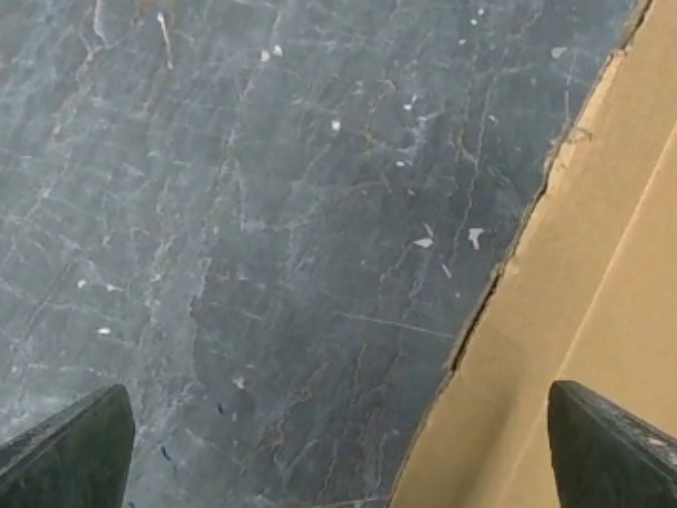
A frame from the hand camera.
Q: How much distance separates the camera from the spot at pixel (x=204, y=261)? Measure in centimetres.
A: Roughly 35.9 cm
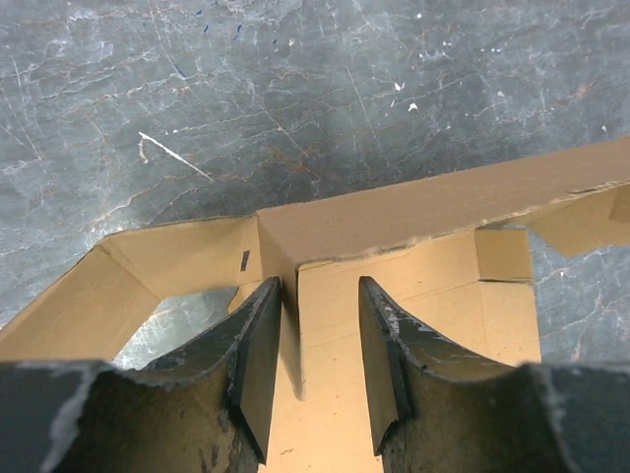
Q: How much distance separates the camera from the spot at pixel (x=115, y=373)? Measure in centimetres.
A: Roughly 3.9 cm
